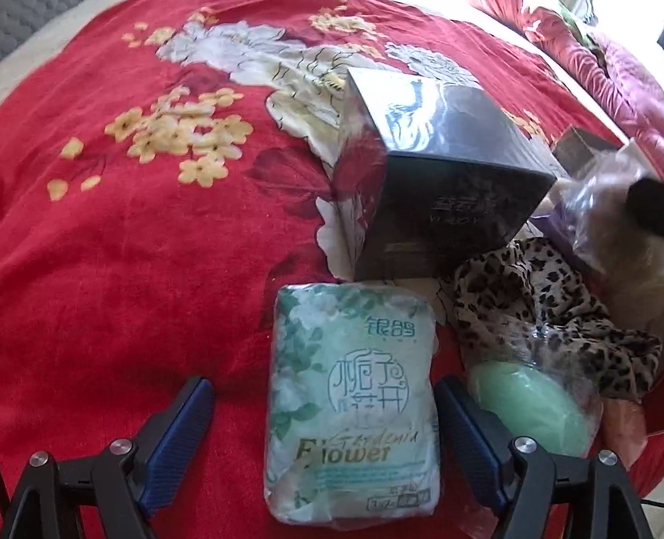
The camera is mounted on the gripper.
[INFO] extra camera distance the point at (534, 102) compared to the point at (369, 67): 7.1 cm
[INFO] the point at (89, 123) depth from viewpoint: 14.7 cm
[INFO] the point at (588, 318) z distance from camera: 11.6 cm
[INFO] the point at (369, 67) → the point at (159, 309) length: 25.3 cm
